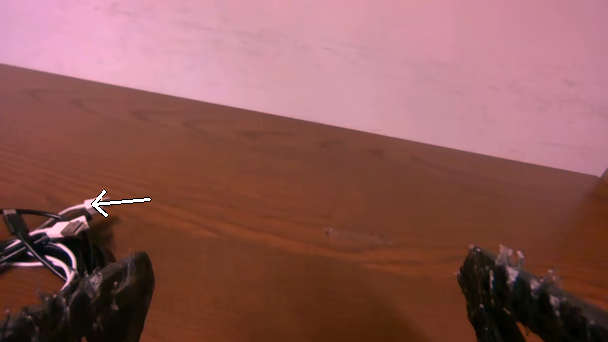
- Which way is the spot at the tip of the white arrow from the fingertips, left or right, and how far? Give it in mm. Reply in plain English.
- Laterally, the spot at the tip of the white arrow lies away from the gripper tips by 220 mm left.
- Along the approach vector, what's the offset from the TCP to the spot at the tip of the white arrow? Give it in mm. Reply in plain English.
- The spot at the tip of the white arrow lies ahead of the gripper tips, along the gripper axis, by 205 mm.
